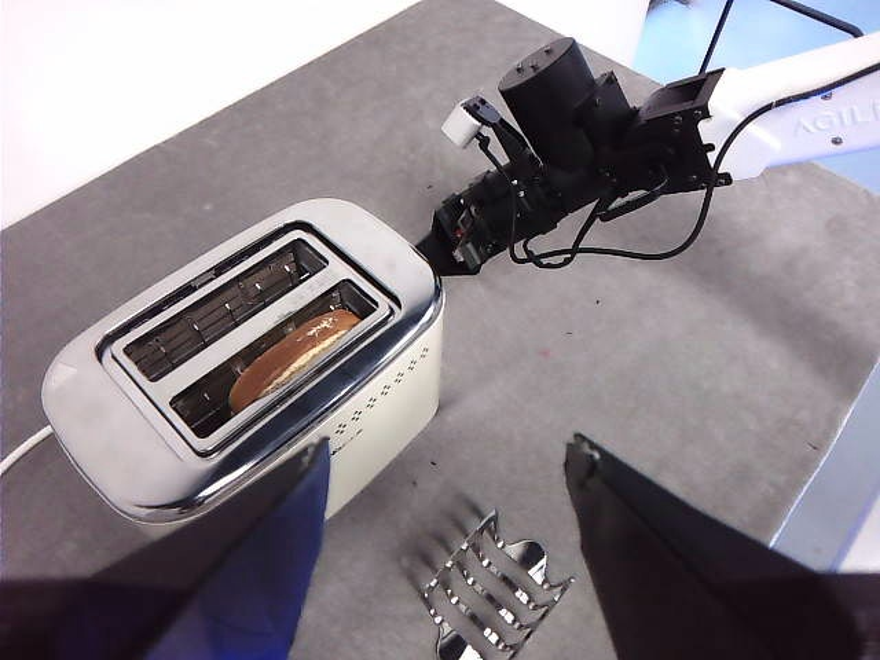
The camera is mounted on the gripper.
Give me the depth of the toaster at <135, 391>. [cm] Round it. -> Roughly 38 centimeters
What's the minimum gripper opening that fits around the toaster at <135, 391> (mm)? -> Roughly 245 millimeters
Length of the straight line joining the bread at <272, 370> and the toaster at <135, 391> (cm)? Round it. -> Roughly 8 centimeters
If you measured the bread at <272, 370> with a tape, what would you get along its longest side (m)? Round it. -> Roughly 0.10 meters
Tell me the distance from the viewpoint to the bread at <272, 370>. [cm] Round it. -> Roughly 40 centimeters
